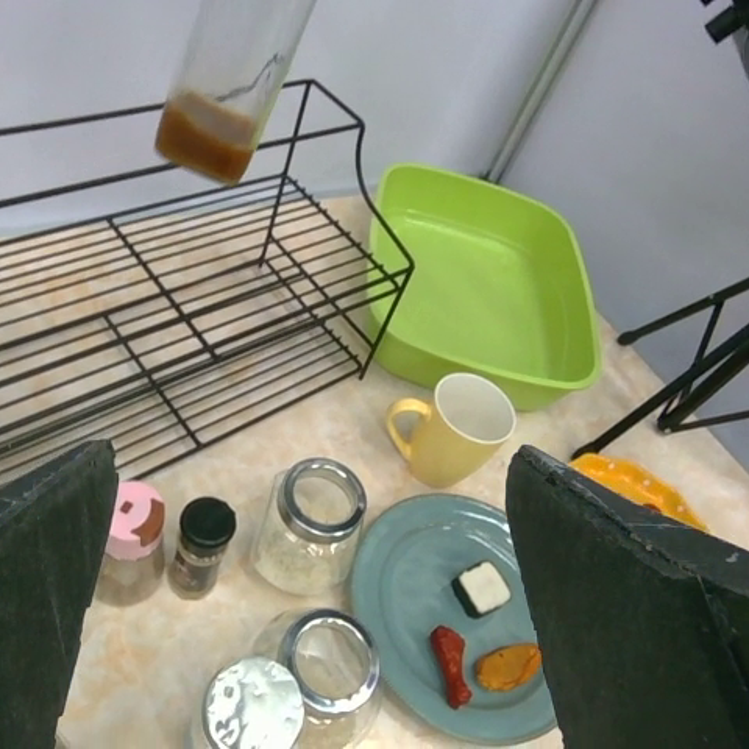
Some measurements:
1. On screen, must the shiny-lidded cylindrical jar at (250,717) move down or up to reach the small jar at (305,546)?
up
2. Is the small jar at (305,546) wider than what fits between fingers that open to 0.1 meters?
no
